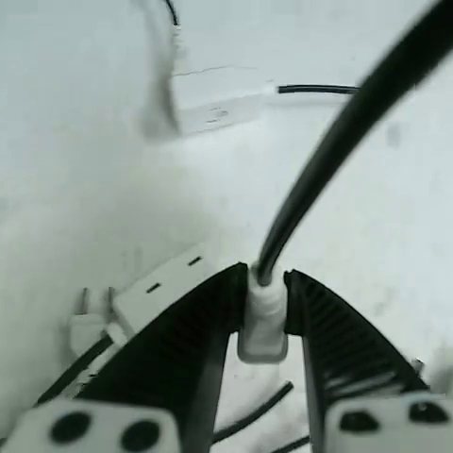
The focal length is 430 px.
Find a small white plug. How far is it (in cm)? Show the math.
Pixel: (263, 339)
Endpoints: (244, 313), (286, 313)
Size in pixels = 286 − 244 = 42 px
True size ≈ 1.2 cm
Depth = focal length × true size / size in pixels = 430 × 1.2 / 42 = 12.3 cm
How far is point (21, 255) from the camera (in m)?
0.226
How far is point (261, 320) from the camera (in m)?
0.124
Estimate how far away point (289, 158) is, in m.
0.243
